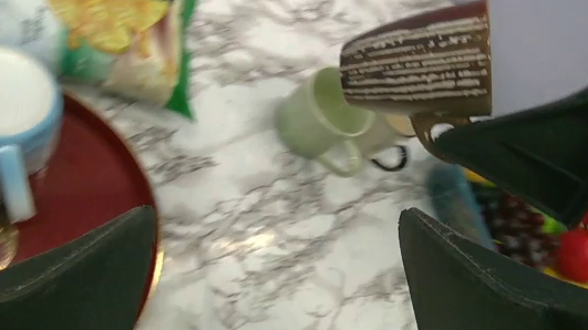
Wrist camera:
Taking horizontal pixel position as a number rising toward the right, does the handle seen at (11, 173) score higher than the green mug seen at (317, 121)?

no

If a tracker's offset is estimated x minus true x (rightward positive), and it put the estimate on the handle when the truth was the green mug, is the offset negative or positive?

negative

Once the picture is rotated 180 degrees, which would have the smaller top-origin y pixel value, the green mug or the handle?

the handle

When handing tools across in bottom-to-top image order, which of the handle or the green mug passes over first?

the handle

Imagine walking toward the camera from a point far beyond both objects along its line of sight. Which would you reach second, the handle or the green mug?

the handle

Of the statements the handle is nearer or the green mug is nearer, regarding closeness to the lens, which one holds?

the handle is nearer

